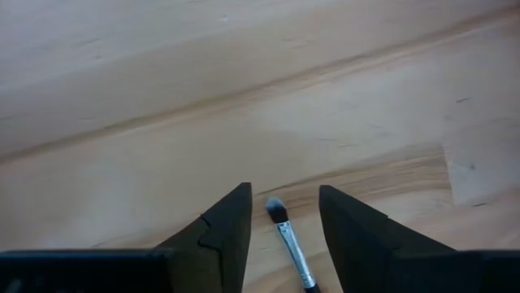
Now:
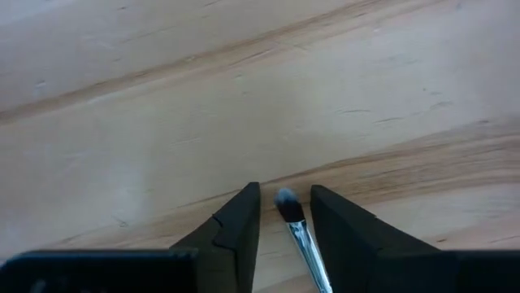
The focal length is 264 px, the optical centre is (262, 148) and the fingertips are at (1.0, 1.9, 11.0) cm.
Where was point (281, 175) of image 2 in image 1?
[269, 187]
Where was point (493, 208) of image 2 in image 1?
[422, 207]
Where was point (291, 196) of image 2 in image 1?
[279, 202]
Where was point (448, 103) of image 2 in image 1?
[386, 134]
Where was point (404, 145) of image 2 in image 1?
[357, 164]
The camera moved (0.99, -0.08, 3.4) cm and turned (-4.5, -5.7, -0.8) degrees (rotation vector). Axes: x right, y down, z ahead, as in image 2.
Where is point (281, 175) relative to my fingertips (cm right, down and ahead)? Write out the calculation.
Same point in image 1: (269, 187)
Lens distortion: small
Without the rotation = (269, 187) rotated by (4.5, 5.7, 0.8) degrees = (295, 166)
Parallax in x = 295 - 281 = 14 px
Pixels from centre = 295 - 262 = 33 px
Depth = (focal length · move right - pixels from centre · move ahead) / parallax = (264 · 0.99 - 33 · 3.4) / 14 = (261.36 - 112.2) / 14 = 149.16 / 14 = 10.7 cm
Right of the camera = (x - centre x) · depth / focal length = (281 - 262) · 10.7 / 264 = 0.8 cm
Down from the camera = (y - centre y) · depth / focal length = (175 - 148) · 10.7 / 264 = 1.1 cm
Offset = (right, down, depth) - fingertips = (0.8, 1.1, 10.7) - (1.0, 1.9, 11.0) = (-0.2, -0.8, -0.3) cm
Between the fingers? yes
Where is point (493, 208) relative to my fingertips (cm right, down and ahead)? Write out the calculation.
Same point in image 1: (422, 207)
Lens distortion: small
Without the rotation = (422, 207) rotated by (4.5, 5.7, 0.8) degrees = (457, 191)
Parallax in x = 457 - 493 = -36 px
Pixels from centre = 457 - 262 = 195 px
Depth = (focal length · move right - pixels from centre · move ahead) / parallax = (264 · 0.99 - 195 · 3.4) / (-36) = (261.36 - 663) / (-36) = -401.64 / (-36) = 11.2 cm
Right of the camera ≈ 10.0 cm
Down from the camera ≈ 2.6 cm
Offset = (right, down, depth) - fingertips = (10.0, 2.6, 11.2) - (1.0, 1.9, 11.0) = (9.0, 0.7, 0.2) cm
Between the fingers? no
